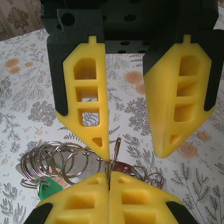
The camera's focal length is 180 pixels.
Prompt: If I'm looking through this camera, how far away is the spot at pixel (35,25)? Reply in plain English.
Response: It's 64.5 cm away.

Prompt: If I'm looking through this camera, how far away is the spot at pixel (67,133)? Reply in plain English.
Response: It's 32.3 cm away.

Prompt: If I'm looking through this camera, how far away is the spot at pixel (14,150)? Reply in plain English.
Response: It's 31.0 cm away.

